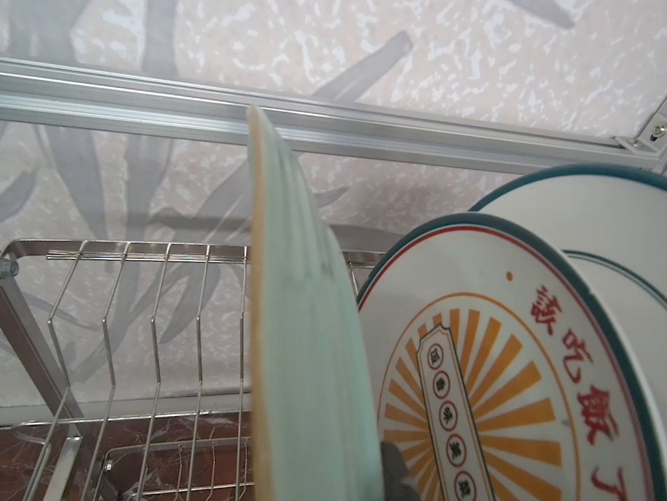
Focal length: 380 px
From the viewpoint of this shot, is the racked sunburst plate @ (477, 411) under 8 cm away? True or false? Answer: False
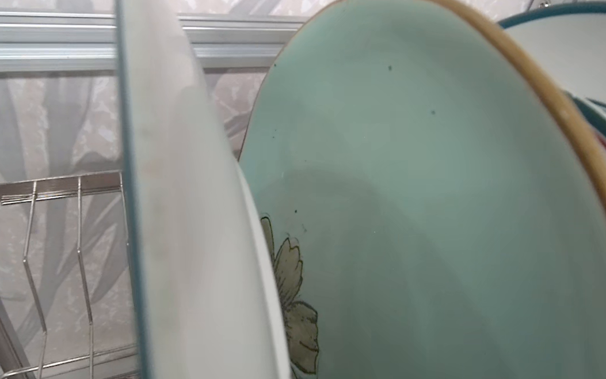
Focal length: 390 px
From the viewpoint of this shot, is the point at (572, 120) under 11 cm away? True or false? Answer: True
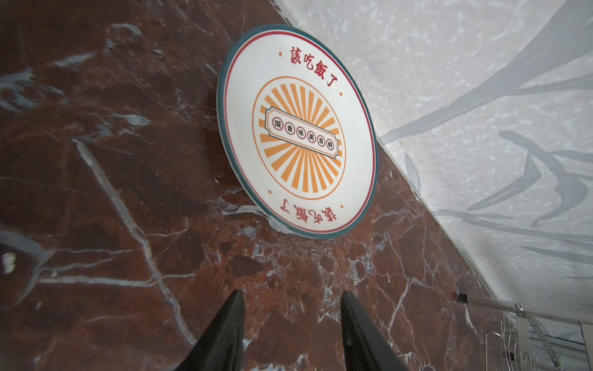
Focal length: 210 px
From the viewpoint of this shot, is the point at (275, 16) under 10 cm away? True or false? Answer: False
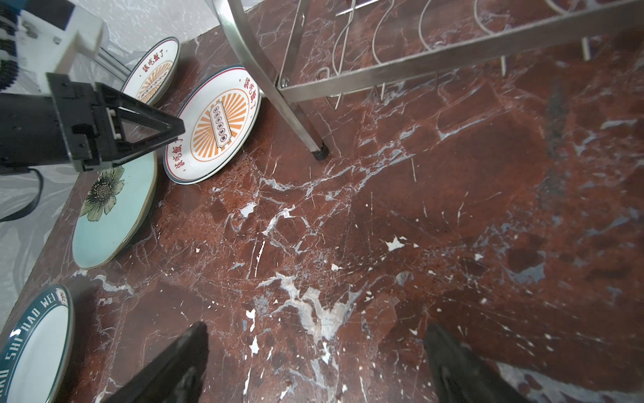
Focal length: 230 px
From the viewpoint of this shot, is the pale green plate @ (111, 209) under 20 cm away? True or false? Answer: False
